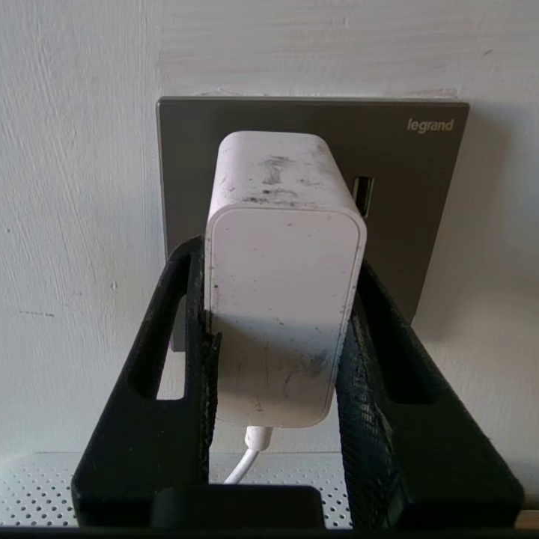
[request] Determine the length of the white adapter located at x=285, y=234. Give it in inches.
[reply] approx. 2.9 inches
